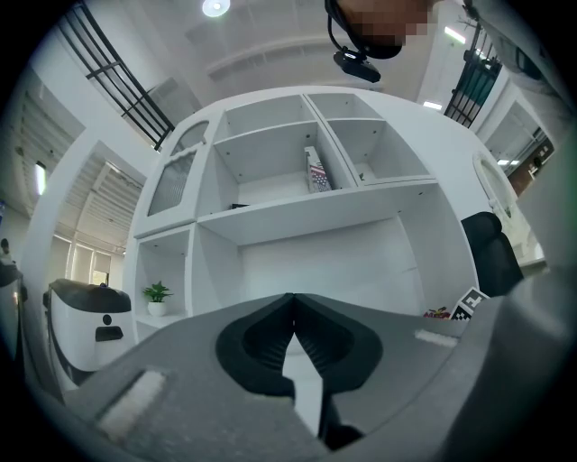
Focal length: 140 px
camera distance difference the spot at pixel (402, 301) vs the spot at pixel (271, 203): 4.2 inches
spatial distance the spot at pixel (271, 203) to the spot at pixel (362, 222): 15.2 inches
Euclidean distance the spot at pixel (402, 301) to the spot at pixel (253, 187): 31.9 inches
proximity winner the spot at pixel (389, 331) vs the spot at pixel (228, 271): the spot at pixel (389, 331)
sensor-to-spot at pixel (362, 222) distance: 19.6 inches
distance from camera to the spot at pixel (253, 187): 24.7 inches
